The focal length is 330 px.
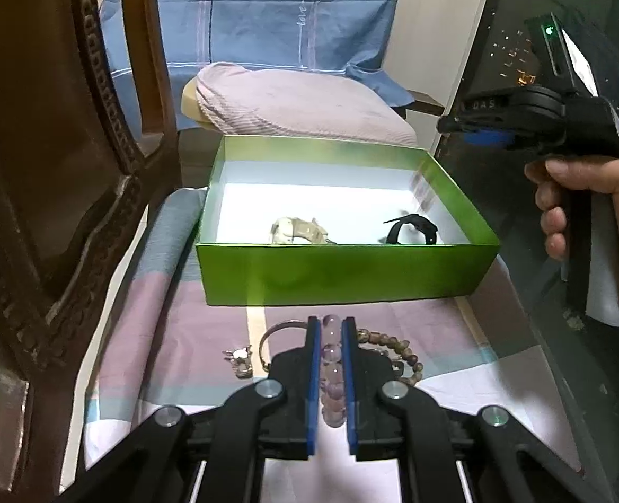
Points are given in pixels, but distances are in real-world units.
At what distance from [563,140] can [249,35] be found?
3.181 ft

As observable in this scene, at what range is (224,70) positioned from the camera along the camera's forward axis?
568 mm

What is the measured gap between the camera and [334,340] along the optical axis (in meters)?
0.123

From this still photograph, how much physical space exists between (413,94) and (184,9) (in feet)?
2.604

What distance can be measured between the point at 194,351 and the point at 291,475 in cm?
12.3

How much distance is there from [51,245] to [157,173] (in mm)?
169

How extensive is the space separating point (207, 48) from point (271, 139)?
0.683 m

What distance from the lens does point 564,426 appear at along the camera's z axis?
203 millimetres

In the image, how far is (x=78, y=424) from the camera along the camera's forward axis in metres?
0.135

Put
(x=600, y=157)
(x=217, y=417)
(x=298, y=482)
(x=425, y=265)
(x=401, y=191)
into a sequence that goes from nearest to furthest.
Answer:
1. (x=217, y=417)
2. (x=600, y=157)
3. (x=298, y=482)
4. (x=425, y=265)
5. (x=401, y=191)

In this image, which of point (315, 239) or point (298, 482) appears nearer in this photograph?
point (298, 482)

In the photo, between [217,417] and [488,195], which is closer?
[217,417]

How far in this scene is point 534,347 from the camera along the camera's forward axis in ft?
0.902

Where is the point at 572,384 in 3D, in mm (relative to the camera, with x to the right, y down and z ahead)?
(661, 346, 576)

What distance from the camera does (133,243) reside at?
0.247 metres

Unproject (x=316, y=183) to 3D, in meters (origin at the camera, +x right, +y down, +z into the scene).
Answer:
(0.009, -0.093, 0.440)

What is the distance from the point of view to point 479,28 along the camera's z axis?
2.881 ft

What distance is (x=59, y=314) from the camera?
0.464 ft

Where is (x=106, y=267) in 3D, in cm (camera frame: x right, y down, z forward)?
(-14.5, 1.2, 20.0)

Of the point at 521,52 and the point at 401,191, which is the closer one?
the point at 401,191

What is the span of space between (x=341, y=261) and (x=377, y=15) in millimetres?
967

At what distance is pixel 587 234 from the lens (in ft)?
0.437

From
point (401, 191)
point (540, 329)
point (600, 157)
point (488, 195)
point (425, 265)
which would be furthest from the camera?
point (488, 195)
